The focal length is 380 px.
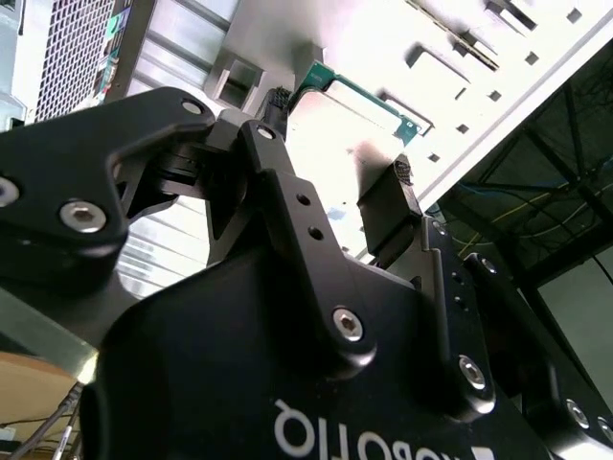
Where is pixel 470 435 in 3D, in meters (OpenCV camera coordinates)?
(0.033, 0.041, 0.074)

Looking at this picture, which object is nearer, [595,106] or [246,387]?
[246,387]

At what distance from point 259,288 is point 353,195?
9.8 centimetres

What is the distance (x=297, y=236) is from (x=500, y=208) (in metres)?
1.604

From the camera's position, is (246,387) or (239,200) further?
(239,200)

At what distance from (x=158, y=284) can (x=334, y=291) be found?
0.511 meters

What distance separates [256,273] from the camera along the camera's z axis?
78 mm

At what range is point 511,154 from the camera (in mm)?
1326

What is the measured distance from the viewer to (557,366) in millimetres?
97

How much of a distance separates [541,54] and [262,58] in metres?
0.243

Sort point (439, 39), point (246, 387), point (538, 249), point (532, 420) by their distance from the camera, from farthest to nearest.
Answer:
point (538, 249), point (439, 39), point (532, 420), point (246, 387)

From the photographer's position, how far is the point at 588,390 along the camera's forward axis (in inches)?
3.89

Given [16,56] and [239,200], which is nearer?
[239,200]

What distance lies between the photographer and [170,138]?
0.094 meters

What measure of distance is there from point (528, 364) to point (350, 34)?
0.291 meters

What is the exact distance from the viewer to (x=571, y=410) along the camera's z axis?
88 mm

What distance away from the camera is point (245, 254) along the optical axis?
3.25 inches

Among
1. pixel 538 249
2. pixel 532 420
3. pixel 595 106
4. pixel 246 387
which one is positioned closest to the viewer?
pixel 246 387

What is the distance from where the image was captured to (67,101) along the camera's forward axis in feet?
0.824

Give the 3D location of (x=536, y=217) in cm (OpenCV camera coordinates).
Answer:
(93.7, -4.7, 151.7)

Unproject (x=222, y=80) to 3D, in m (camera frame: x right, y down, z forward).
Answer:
(-0.064, -0.117, 0.298)

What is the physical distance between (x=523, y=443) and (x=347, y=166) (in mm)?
107

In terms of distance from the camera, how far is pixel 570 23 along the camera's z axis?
311mm
